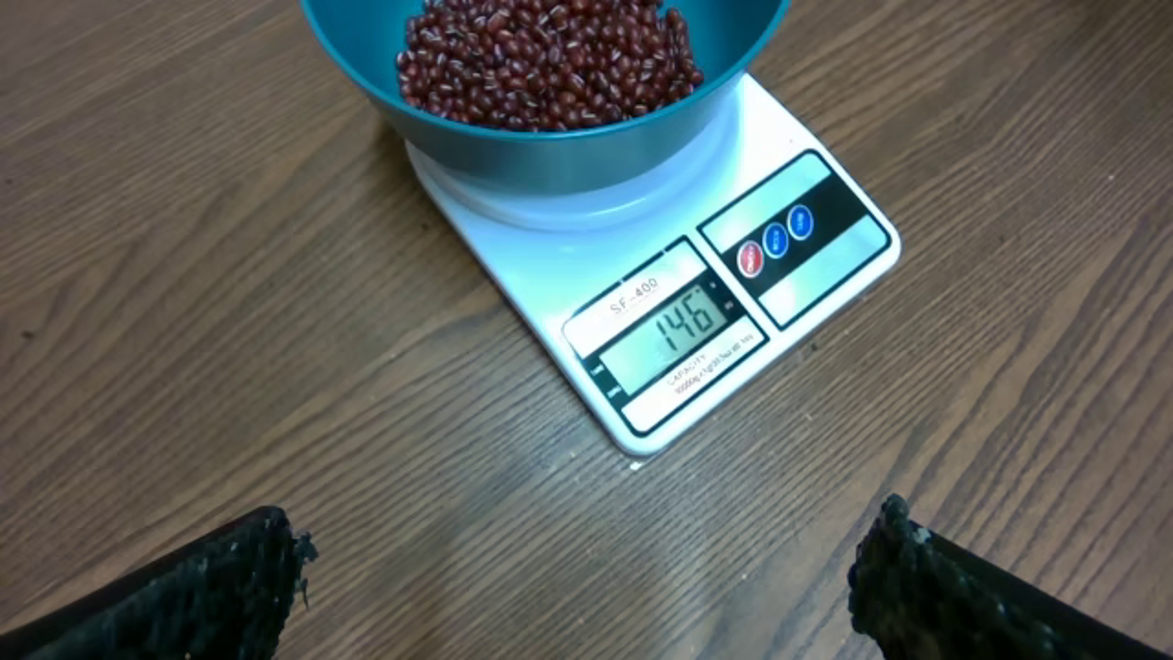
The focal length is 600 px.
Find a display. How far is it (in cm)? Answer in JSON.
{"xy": [686, 321], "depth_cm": 24.0}
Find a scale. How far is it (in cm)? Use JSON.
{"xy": [710, 255], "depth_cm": 24.7}
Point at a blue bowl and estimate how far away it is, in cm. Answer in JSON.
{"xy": [589, 158], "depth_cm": 18.6}
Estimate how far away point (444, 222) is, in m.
0.275
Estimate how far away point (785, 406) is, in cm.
24.6
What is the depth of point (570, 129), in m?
0.228
